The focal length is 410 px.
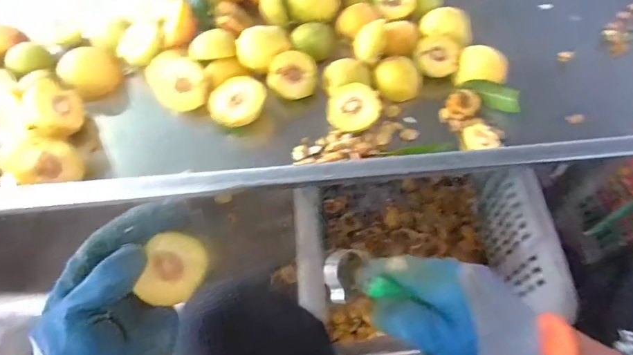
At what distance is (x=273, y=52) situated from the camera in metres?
0.508

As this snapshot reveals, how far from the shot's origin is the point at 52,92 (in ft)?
1.619

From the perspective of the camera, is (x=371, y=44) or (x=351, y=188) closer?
(x=371, y=44)

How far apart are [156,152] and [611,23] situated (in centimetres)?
66.0

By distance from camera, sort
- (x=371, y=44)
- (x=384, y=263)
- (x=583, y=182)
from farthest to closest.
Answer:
(x=583, y=182)
(x=371, y=44)
(x=384, y=263)

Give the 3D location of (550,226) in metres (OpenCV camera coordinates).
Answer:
(0.327, 0.068, 0.544)

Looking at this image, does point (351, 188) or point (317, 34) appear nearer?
point (317, 34)

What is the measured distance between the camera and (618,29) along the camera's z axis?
0.530m

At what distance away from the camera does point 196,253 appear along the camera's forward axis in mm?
339

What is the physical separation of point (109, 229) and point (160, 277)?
0.051 m

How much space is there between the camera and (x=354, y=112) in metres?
0.477

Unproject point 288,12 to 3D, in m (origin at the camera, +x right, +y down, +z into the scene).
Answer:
(-0.036, -0.222, 0.544)

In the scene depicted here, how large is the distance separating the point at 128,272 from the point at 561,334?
305mm

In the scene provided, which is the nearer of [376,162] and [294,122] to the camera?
[376,162]

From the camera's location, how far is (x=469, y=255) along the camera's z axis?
774mm

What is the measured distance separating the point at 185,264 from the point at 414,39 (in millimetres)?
384

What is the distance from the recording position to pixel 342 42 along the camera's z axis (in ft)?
1.789

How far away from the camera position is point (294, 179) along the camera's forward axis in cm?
44.1

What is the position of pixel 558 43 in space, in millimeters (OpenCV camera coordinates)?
(400, -222, 633)

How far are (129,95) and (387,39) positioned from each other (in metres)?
0.341

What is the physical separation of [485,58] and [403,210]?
41.4 centimetres

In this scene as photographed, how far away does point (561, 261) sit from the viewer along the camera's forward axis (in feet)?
1.745

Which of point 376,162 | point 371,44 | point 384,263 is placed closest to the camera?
point 384,263
